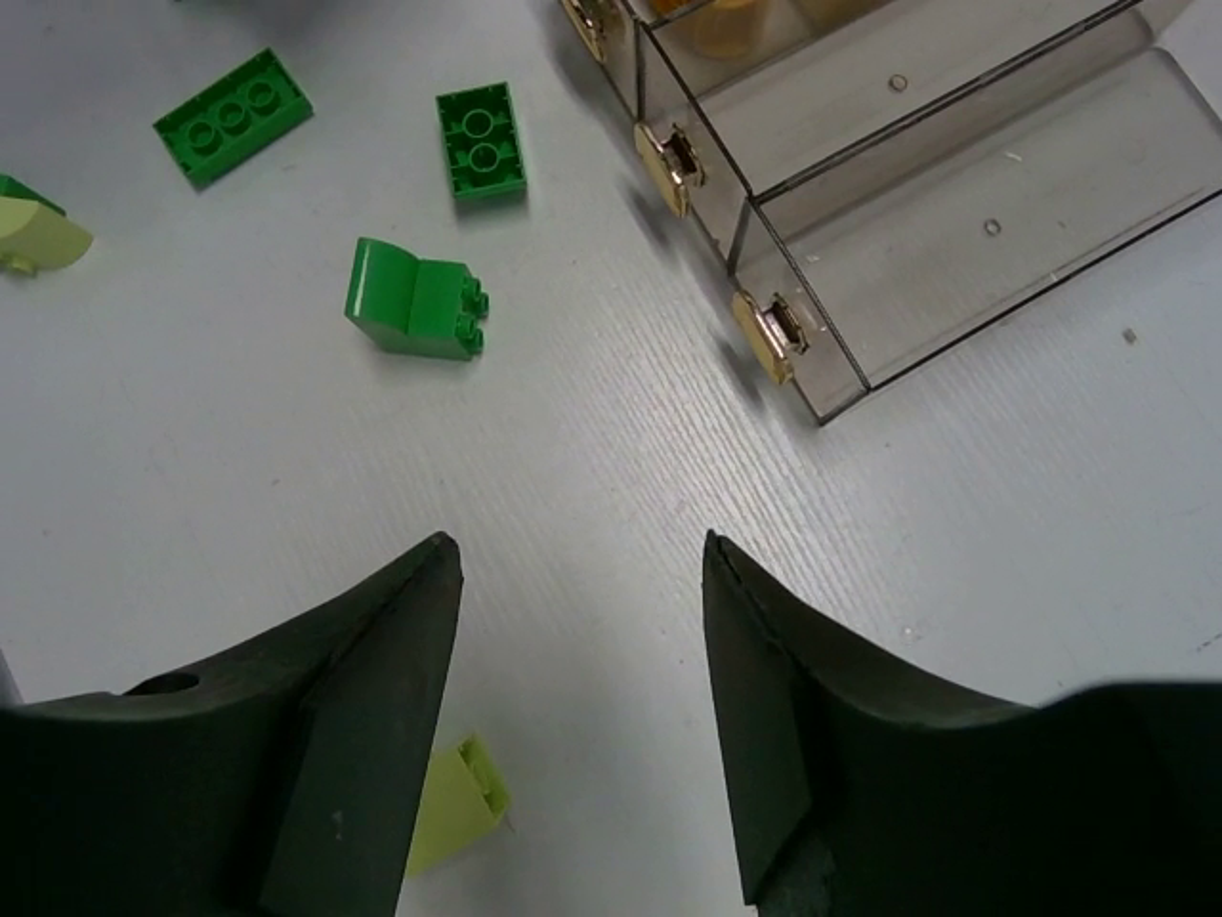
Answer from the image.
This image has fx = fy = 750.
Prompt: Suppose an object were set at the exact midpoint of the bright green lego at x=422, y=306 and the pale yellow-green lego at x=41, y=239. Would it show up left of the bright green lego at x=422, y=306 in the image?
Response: yes

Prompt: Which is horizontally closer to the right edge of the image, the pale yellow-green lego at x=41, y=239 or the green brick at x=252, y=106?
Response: the green brick

